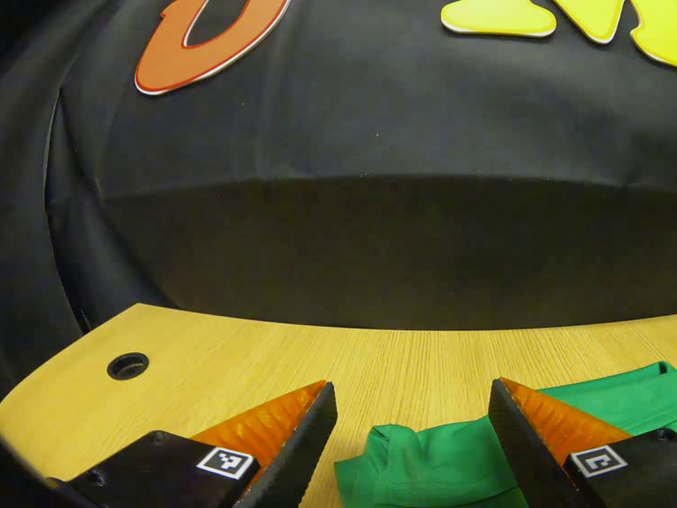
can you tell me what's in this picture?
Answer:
a gripper with two orange-padded fingers is held over a light wooden table with a green cloth on it, in front of a black sheet with orange and yellow shapes on it.
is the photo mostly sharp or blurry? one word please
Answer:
sharp
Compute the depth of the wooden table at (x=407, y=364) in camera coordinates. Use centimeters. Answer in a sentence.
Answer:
That's 25.0 centimeters.
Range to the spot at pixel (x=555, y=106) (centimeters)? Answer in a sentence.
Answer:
The depth is 13.7 centimeters.
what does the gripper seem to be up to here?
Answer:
it looks like it's handling or about to grab the green cloth.
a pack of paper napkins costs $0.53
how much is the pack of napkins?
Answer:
the pack of napkins costs $0.53.
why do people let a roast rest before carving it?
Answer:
resting helps the meat hold on to its juices when it's cut.
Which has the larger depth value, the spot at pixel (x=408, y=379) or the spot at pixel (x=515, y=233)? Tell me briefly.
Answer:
Probably the spot at pixel (x=408, y=379).
